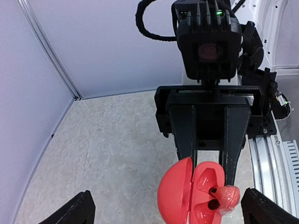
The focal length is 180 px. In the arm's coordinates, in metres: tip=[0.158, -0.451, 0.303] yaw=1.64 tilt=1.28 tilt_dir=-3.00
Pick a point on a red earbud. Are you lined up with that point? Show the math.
Red earbud: at (226, 199)
Going straight down, the gripper lands at: (167, 202)
Error right in the picture: about 0.033 m
Error up in the picture: about -0.002 m
Picture right, in the arm's axes = (cos(yaw), sin(yaw)) = (cos(1.64), sin(1.64)) = (-0.069, 0.998)
Picture up, in the arm's axes = (-sin(yaw), cos(yaw)) = (-0.998, -0.069)
Move = error right * picture right + error up * picture up = 0.033 * (-0.069, 0.998) + (-0.002) * (-0.998, -0.069) = (0.000, 0.033) m
Goal = tip + move = (0.158, -0.451) + (0.000, 0.033) = (0.158, -0.418) m
Length of the move = sqrt(0.000^2 + 0.033^2) = 0.033 m
Lined up (within 0.02 m)? 0.033 >= 0.02, so no
